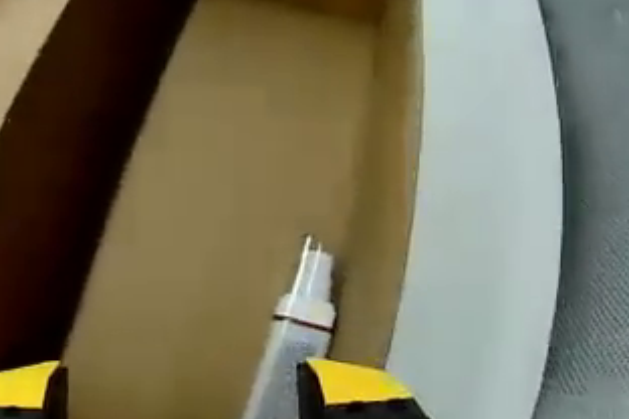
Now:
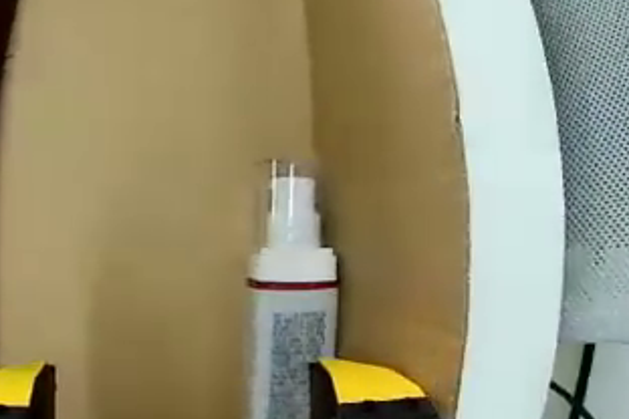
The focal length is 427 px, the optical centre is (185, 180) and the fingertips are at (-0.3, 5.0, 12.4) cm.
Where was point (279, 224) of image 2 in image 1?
[302, 282]
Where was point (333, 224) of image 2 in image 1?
[340, 289]
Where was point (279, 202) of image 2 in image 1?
[306, 267]
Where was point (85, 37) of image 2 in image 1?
[202, 121]
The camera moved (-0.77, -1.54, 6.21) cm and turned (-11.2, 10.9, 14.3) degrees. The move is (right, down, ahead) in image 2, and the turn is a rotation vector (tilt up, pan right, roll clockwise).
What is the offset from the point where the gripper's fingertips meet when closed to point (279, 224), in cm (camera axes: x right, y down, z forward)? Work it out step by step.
In image 1: (302, 282)
Lens distortion: too large to triangulate
Estimated depth ≈ 13.4 cm
Right of the camera = (x - centre x) · depth / focal length = (279 - 185) · 13.4 / 427 = 2.9 cm
Down from the camera = (y - centre y) · depth / focal length = (224 - 180) · 13.4 / 427 = 1.4 cm
From the fingertips = (right, down, depth) - fingertips = (2.9, 1.4, 13.4) - (-0.3, 5.0, 12.4) = (3.2, -3.6, 1.0) cm
Between the fingers? no
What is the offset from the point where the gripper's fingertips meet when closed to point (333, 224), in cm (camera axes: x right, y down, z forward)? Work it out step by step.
In image 1: (340, 289)
Lens distortion: too large to triangulate
Estimated depth ≈ 14.1 cm
Right of the camera ≈ 5.1 cm
Down from the camera ≈ 1.5 cm
From the fingertips = (right, down, depth) - fingertips = (5.1, 1.5, 14.1) - (-0.3, 5.0, 12.4) = (5.4, -3.5, 1.7) cm
Between the fingers? no
